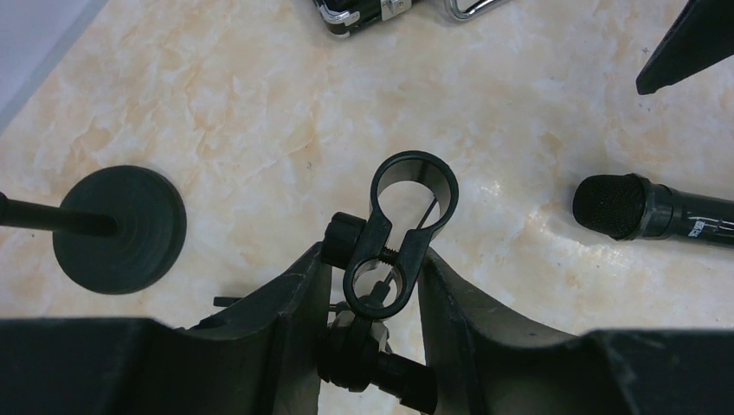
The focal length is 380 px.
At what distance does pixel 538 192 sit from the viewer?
30.5 cm

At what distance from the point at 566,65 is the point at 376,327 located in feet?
1.021

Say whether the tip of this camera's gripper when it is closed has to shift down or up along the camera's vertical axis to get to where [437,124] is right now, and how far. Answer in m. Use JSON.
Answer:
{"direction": "up", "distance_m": 0.090}

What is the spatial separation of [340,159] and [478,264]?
0.143m

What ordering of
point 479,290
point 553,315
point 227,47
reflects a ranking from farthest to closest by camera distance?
point 227,47 > point 553,315 > point 479,290

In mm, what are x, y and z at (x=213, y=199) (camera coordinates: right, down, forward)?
(-138, -7, 321)

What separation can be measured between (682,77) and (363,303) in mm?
213

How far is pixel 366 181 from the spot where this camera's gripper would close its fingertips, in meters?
0.171

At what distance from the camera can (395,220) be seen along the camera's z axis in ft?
1.012

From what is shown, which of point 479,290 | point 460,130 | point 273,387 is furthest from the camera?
point 460,130

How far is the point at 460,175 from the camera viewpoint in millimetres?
311

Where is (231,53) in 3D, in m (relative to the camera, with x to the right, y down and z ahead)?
(-0.131, -0.143, 0.343)

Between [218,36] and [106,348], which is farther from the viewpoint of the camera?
[218,36]

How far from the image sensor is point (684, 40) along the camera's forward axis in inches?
7.22

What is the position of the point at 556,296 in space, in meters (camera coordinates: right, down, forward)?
(0.144, 0.070, 0.291)

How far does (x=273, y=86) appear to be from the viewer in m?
0.335

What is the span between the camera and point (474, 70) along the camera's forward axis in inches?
12.81

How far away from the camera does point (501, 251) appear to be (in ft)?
0.982

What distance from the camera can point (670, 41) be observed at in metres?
0.185

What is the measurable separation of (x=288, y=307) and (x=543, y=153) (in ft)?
0.933

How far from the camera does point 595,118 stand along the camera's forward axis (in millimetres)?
312

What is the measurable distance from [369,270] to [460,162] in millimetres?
213

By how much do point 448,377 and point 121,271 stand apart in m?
0.308

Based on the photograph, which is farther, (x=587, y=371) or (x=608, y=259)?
(x=608, y=259)

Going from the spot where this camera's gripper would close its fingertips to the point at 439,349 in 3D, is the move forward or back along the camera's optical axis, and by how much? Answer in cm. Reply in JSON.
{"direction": "back", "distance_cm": 5.1}

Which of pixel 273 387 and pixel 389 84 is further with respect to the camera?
pixel 389 84

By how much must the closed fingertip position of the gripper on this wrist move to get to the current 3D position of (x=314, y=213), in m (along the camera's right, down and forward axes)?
(-0.049, -0.014, 0.165)
